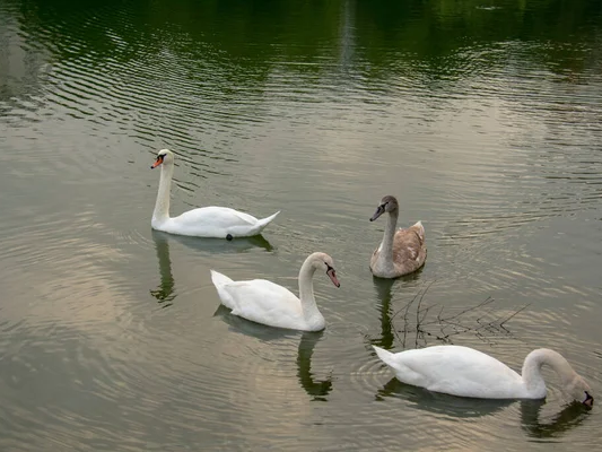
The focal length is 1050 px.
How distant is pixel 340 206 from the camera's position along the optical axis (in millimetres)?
16175

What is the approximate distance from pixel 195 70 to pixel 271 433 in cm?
1751

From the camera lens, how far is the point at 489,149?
1974 cm

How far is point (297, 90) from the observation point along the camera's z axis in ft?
79.7

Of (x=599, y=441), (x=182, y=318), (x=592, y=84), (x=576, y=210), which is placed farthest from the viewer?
(x=592, y=84)

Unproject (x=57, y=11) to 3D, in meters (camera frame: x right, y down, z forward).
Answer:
(-8.34, -7.31, 35.93)

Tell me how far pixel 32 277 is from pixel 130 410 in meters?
3.98

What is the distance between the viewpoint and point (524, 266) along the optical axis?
13.8 meters

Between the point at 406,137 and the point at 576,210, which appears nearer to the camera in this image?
the point at 576,210

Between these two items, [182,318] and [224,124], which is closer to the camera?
[182,318]

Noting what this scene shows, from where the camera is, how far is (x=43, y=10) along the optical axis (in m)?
36.1

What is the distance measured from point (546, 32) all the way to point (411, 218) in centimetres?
1995

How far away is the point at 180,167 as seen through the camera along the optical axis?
18.1 meters

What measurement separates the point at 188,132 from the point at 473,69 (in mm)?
9818

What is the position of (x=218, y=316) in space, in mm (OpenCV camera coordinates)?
(-952, 1049, 12144)

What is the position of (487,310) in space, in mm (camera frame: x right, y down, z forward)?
(2177, 983, 12308)

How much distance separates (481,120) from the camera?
21.9 m

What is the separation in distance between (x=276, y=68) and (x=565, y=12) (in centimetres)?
1616

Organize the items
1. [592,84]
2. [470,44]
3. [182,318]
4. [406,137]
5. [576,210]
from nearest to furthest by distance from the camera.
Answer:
1. [182,318]
2. [576,210]
3. [406,137]
4. [592,84]
5. [470,44]

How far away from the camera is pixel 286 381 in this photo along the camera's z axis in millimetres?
10578

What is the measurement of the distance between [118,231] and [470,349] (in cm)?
654

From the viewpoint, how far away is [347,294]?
1285 cm

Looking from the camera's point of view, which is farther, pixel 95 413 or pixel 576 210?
pixel 576 210
